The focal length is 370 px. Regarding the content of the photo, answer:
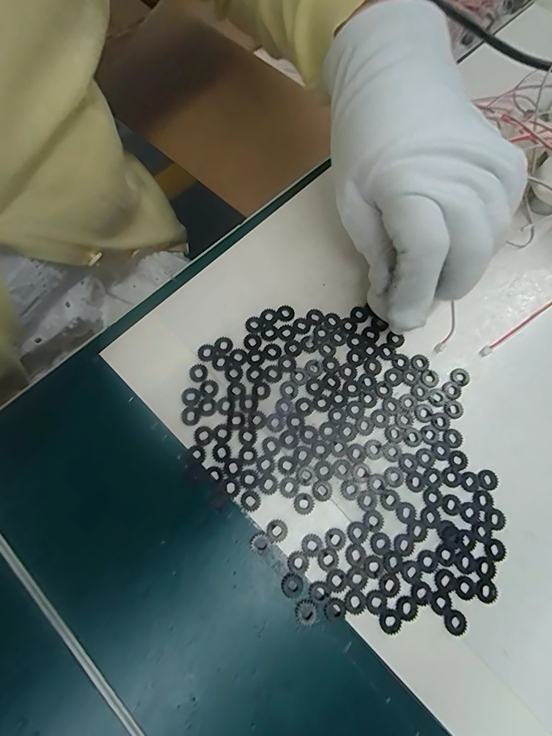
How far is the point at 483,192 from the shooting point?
0.583ft

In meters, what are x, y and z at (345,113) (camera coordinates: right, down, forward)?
(0.036, -0.131, 0.192)

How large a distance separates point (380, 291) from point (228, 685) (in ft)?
0.672

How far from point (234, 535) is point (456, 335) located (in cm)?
17.4

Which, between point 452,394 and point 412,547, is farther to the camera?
point 452,394

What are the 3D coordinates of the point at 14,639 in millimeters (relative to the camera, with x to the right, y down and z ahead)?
(-123, 127, 176)

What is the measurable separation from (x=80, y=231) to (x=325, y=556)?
24.1 cm

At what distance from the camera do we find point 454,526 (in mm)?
194

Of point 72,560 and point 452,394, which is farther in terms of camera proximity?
point 452,394

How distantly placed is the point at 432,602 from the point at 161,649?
0.434ft

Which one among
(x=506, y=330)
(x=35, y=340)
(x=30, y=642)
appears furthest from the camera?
(x=35, y=340)

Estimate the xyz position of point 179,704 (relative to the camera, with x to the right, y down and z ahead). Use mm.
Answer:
(-43, 152, 168)

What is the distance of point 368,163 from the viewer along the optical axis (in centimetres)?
18.1

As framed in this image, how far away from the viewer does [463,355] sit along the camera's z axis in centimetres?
22.5

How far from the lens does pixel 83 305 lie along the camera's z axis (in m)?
0.289

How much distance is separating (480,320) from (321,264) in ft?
0.345

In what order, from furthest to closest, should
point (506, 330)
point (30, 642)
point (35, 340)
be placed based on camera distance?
point (35, 340)
point (506, 330)
point (30, 642)

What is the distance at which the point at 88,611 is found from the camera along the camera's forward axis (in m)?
0.178

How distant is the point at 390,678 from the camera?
17.4cm

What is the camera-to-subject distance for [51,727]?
164 millimetres

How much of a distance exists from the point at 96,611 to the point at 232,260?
200 mm

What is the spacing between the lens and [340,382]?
21.6 cm
